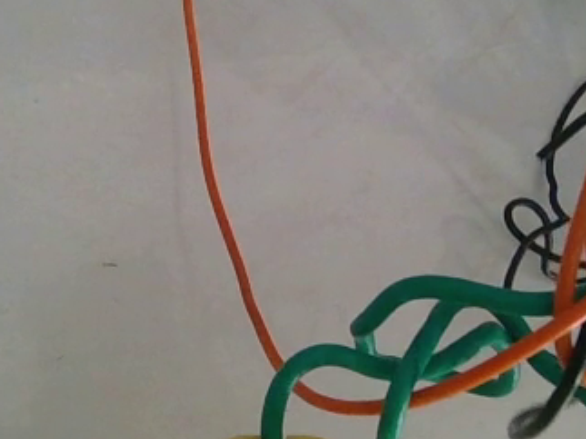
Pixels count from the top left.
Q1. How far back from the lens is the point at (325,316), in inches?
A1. around 6.4 in

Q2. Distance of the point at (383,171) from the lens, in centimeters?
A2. around 17.1 cm

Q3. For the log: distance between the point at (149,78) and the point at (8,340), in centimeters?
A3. around 6.4 cm

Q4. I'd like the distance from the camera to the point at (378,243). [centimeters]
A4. around 16.8 cm

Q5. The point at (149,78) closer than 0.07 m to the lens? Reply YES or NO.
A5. NO

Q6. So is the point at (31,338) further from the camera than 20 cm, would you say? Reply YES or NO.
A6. NO

